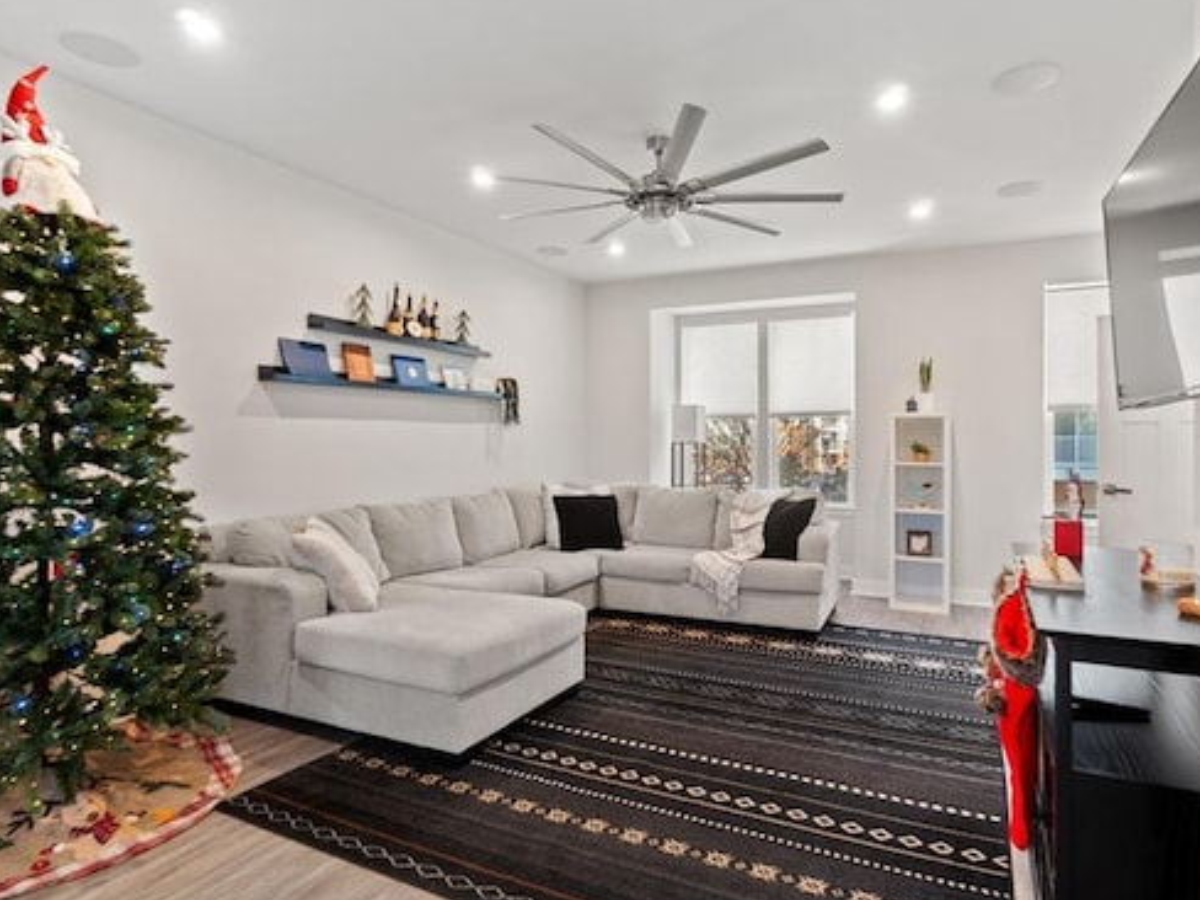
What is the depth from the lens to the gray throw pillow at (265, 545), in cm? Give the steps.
Opposite edges: (225, 542), (292, 542)
Physical size parallel to the image plane ≈ 31.9 cm
Apparent size = 292 - 225 = 67 px
Focal length ≈ 690 px
Depth = focal length × physical size / apparent size = 690 × 31.9 / 67 = 328.5 cm
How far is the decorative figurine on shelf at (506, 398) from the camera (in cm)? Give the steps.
Opposite edges: (506, 376), (510, 425)
Physical size parallel to the image plane ≈ 39.3 cm
Apparent size = √((510 - 506)² + (425 - 376)²) = 49 px
Depth = focal length × physical size / apparent size = 690 × 39.3 / 49 = 553.4 cm
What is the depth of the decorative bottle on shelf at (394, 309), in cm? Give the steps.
Opposite edges: (396, 283), (396, 336)
Physical size parallel to the image plane ≈ 34.1 cm
Apparent size = 336 - 283 = 53 px
Depth = focal length × physical size / apparent size = 690 × 34.1 / 53 = 443.9 cm
